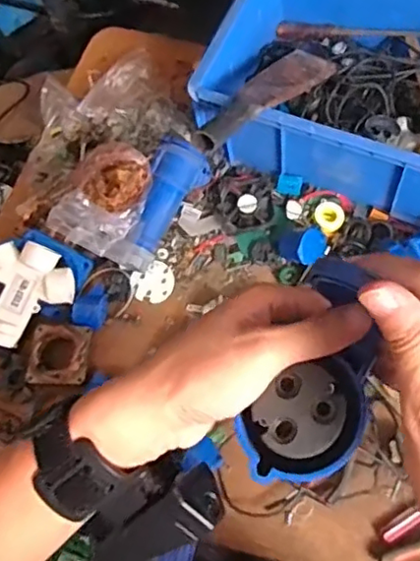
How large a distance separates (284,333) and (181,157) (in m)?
0.67

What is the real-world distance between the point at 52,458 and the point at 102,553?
1.17 metres

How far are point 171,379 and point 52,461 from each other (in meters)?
0.07

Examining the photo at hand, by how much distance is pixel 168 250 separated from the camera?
3.155 feet

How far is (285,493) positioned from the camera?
81.2 cm

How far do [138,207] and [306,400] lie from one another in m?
0.64

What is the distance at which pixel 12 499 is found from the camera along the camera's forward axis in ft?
1.01

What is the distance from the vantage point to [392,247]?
80.9cm

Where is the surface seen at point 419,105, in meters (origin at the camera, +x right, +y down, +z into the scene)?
(0.351, -0.291, 0.933)

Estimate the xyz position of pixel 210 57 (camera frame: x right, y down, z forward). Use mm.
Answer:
(3, -333, 865)

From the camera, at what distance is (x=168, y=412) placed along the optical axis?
291 millimetres

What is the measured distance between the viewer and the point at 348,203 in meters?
0.93

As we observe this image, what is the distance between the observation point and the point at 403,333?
21.9cm

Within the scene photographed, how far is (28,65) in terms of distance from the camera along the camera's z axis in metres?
1.60

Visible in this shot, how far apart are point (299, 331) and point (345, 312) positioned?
0.02 metres

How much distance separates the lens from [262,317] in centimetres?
30.4

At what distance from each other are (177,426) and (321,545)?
601 mm

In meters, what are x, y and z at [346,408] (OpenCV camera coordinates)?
(0.069, 0.063, 0.295)
